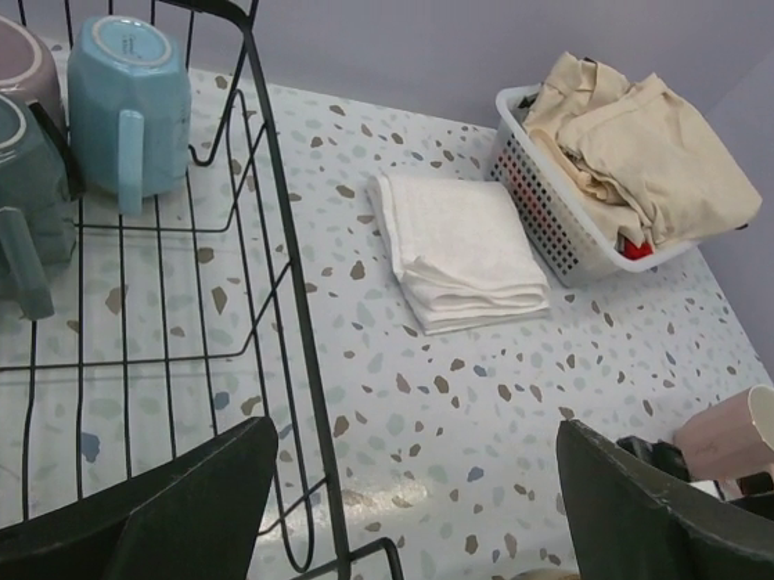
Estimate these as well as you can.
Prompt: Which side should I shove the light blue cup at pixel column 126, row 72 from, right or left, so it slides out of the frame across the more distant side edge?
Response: Left

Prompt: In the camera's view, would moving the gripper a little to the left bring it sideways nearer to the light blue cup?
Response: Yes

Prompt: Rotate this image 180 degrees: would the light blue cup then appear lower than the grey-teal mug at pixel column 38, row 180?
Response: Yes

